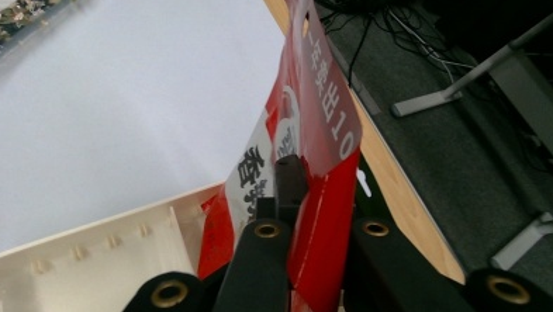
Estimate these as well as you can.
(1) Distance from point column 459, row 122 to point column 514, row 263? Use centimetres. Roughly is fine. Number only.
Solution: 70
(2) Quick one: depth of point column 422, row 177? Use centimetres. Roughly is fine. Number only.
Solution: 136
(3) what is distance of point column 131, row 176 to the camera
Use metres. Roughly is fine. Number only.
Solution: 0.29
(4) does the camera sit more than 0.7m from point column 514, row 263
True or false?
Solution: True.
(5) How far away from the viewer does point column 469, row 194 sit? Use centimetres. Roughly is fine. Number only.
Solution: 141
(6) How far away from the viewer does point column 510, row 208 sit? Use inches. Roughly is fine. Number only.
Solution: 58
